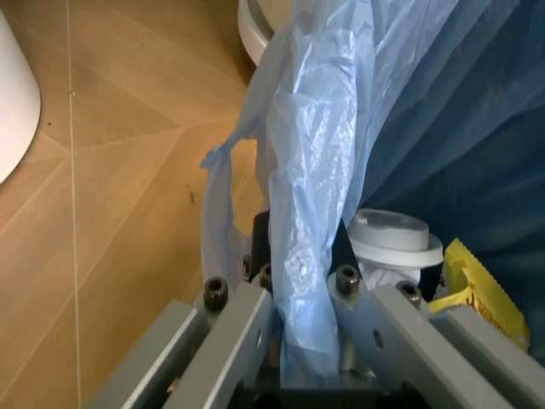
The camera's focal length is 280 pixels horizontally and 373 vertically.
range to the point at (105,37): 0.610 metres
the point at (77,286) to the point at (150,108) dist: 0.282 metres
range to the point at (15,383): 0.362 metres
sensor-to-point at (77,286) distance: 0.414 metres
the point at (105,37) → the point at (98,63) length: 0.065 metres
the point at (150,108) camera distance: 0.557 metres
